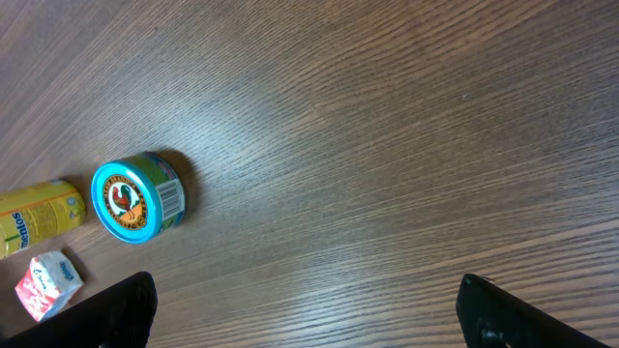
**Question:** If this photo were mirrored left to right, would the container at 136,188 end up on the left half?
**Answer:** no

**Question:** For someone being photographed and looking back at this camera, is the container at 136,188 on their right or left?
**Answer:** right

